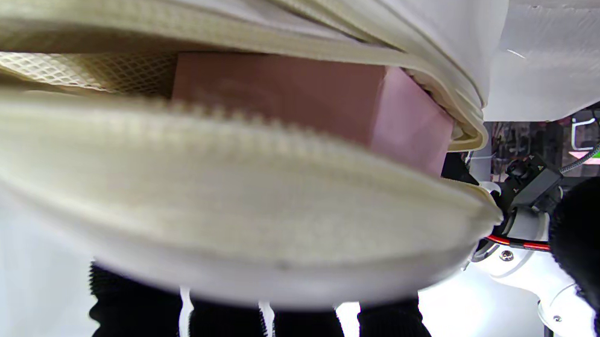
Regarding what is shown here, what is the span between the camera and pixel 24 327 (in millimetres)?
377

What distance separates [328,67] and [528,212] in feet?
0.992

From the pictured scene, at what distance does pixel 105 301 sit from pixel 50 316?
457 mm

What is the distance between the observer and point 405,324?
0.086 m

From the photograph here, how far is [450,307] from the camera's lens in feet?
9.013

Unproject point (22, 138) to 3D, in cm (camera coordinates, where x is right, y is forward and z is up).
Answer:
(-5.4, 6.1, 0.6)

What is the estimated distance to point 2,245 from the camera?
0.363 metres

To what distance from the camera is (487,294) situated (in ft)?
9.065

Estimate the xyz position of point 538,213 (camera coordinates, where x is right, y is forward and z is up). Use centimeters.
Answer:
(20.8, 29.8, -4.0)

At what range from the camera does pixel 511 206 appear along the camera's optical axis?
0.978ft

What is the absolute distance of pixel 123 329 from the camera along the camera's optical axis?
0.079m

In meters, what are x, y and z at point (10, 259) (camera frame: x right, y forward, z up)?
(-0.348, 0.370, -0.109)

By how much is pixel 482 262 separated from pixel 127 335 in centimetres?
31.1

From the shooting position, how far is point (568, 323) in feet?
0.936

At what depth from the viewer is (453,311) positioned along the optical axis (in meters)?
2.751
